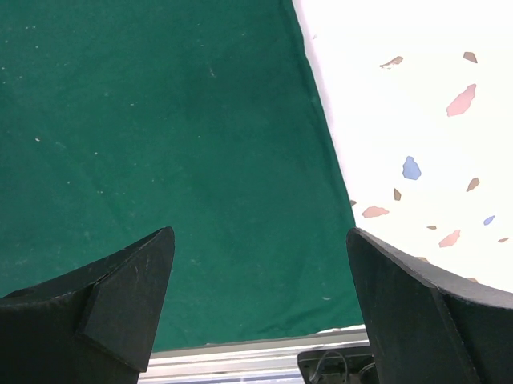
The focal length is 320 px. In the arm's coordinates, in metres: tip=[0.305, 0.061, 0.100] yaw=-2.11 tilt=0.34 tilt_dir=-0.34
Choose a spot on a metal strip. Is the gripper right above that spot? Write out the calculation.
Metal strip: pixel (266, 360)
Spot straight below the gripper: (269, 157)
Gap right in the image ≈ -0.002 m
Gap up in the image ≈ -0.280 m
Image right, in the arm's axes = (cos(yaw), sin(yaw)) = (cos(-2.11), sin(-2.11)) = (-0.513, -0.858)
Image up, in the arm's axes = (-sin(yaw), cos(yaw)) = (0.858, -0.513)
Move = gap right × image right + gap up × image up = -0.002 × (-0.513, -0.858) + (-0.280) × (0.858, -0.513) = (-0.239, 0.145) m
Target = tip + move = (0.305, 0.061) + (-0.239, 0.145) = (0.066, 0.206) m
Distance to move = √((-0.239)² + 0.145²) = 0.280 m
Lined up (within 0.02 m)? 0.280 ≥ 0.02, so no
